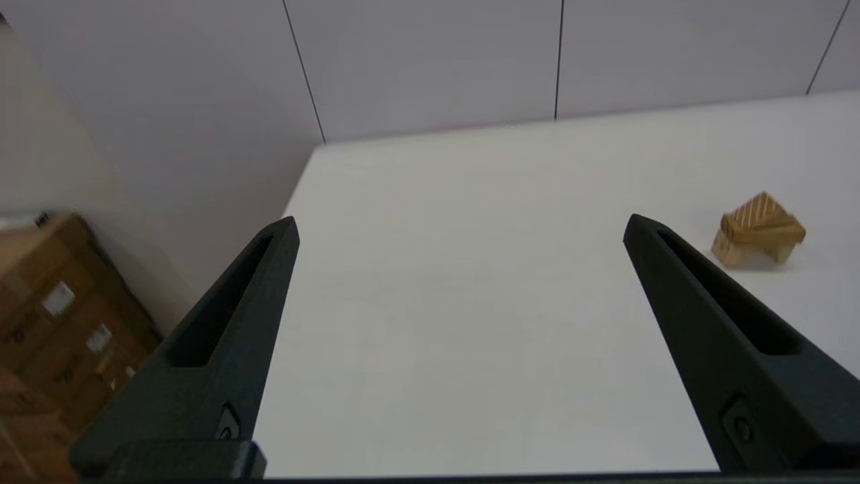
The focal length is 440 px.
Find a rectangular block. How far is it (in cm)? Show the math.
Location: (766, 232)
Opposite edges: (727, 213), (784, 262)
Size in pixels = sqrt((784 - 727)**2 + (262 - 213)**2) = 75 px
Physical size ~ 7.6 cm
Depth = focal length * physical size / size in pixels = 440 * 7.6 / 75 = 44.6 cm
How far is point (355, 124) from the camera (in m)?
0.739
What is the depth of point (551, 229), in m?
0.511
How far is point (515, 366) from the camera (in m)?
0.375
